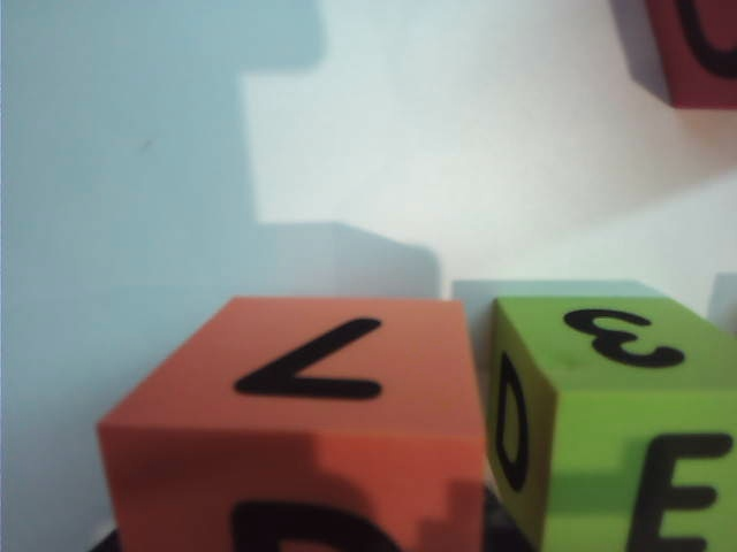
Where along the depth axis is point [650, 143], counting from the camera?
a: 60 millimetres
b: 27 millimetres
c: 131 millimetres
c: 131 millimetres
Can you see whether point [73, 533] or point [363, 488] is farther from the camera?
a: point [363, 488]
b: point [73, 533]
b: point [73, 533]
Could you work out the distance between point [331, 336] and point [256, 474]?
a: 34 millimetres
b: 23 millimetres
a: 34 millimetres
